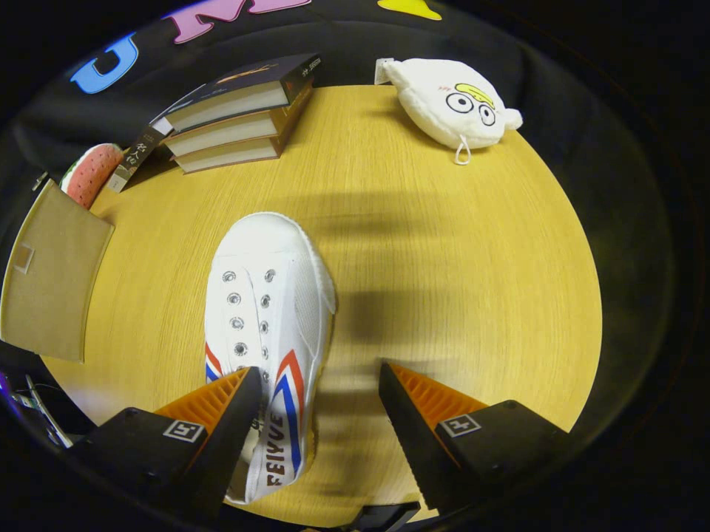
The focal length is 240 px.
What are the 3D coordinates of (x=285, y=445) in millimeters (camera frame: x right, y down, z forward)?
(-34, 114, 95)

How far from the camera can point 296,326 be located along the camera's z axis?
12.7 cm

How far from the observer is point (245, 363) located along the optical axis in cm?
11.8

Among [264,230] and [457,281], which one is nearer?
[264,230]

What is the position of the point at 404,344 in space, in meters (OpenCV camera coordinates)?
(0.037, 0.064, 0.163)

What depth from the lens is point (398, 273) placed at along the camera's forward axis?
18.7 cm

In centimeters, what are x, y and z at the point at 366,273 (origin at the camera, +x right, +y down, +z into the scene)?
(0.9, 0.6, 18.9)

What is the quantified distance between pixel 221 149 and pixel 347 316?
0.910 ft

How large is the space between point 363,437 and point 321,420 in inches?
1.37

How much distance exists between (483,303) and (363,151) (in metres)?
0.219

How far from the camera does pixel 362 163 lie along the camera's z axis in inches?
9.58

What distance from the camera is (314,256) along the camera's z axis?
154 millimetres

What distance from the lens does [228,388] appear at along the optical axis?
0.097 metres

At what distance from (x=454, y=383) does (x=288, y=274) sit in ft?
0.478

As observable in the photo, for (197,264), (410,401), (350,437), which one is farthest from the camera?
(197,264)

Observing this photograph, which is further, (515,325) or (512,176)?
(512,176)

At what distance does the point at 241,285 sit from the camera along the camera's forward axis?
13.7 centimetres

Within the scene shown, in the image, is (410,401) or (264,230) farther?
(264,230)

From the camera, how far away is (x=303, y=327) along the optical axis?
129mm

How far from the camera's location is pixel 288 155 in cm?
26.3

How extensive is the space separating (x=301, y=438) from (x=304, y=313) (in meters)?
0.087

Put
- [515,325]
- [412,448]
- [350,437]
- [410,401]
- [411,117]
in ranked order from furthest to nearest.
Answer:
[411,117]
[515,325]
[350,437]
[410,401]
[412,448]

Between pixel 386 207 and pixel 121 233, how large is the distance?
395 mm
